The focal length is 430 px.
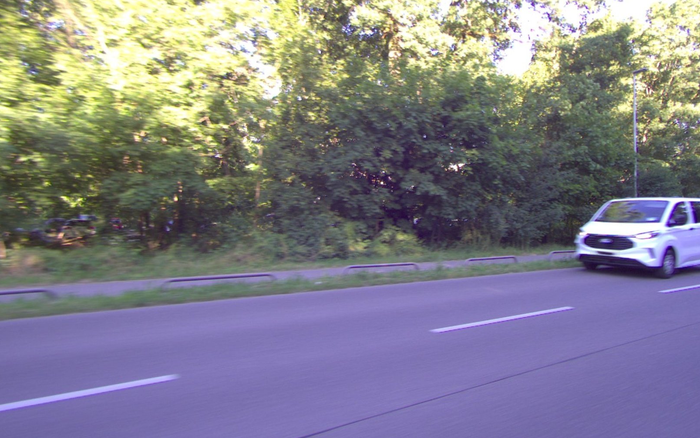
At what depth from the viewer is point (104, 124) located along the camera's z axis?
10548 mm

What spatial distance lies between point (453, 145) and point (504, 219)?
17.9 feet

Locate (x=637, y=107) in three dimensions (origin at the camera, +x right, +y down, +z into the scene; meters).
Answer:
(15.76, -5.88, 23.62)

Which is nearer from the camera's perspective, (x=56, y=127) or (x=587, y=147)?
(x=56, y=127)

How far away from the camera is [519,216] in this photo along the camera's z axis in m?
18.4

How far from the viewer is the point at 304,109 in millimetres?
14656

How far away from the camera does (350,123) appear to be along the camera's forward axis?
14.4 m

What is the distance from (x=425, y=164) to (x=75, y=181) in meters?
12.5

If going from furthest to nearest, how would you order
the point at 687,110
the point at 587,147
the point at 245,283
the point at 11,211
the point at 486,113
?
the point at 687,110
the point at 587,147
the point at 486,113
the point at 11,211
the point at 245,283

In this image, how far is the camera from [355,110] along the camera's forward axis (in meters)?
13.8

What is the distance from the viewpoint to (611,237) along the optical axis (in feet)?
38.1

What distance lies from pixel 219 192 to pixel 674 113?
24.6 m

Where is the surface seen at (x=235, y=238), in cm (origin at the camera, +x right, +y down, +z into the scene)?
(-349, 57, 1303)

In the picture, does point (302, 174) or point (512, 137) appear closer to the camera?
point (302, 174)

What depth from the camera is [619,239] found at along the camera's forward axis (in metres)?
11.4

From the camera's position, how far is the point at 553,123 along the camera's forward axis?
20601 mm

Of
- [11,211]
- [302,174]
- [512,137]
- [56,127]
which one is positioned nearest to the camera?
[56,127]

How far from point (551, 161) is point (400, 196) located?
7491mm

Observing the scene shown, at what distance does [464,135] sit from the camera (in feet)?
48.7

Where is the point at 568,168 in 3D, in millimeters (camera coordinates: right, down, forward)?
(10452, -2301, 20592)

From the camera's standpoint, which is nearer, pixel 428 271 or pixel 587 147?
pixel 428 271

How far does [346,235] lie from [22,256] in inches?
336

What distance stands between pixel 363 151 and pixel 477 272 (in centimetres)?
569
